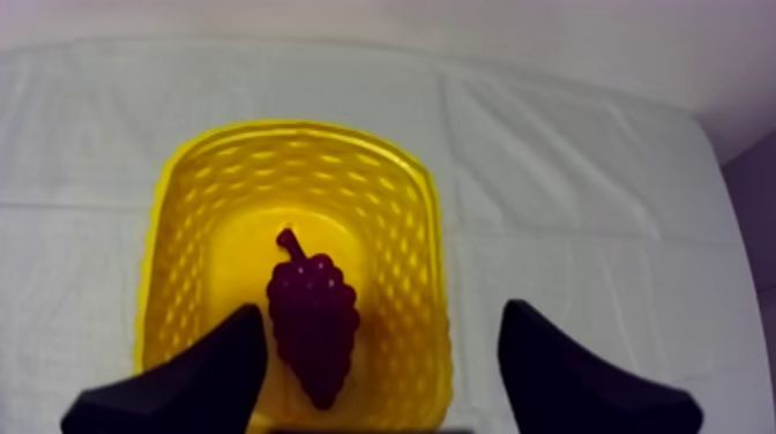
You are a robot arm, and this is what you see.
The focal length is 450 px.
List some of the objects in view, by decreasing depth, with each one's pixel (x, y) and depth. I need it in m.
1. yellow plastic basket: [223, 199], 0.323 m
2. purple toy grape bunch: [314, 315], 0.304 m

